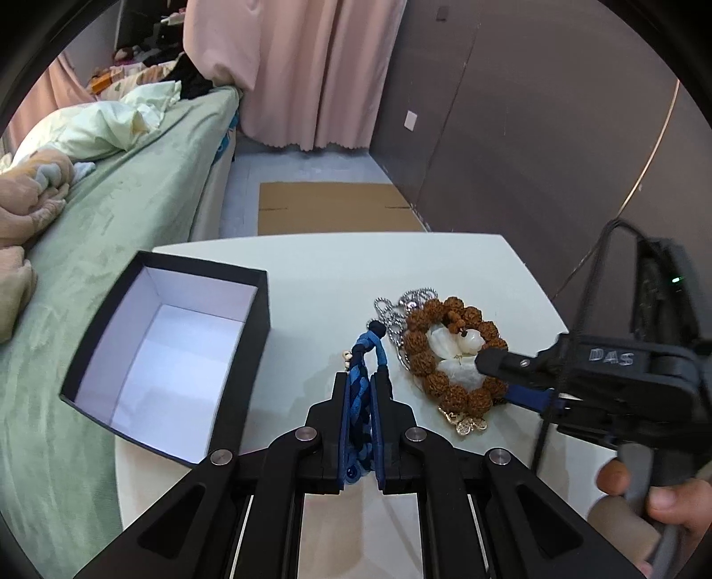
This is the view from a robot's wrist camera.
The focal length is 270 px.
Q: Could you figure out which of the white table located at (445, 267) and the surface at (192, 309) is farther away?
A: the white table located at (445, 267)
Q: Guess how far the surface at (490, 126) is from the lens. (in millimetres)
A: approximately 648 mm
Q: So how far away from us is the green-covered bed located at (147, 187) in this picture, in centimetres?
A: approximately 29.6 cm
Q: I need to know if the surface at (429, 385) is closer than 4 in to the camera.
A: nope
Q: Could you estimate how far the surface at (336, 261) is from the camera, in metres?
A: approximately 0.252 m
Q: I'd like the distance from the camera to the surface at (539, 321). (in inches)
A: approximately 10.0 in
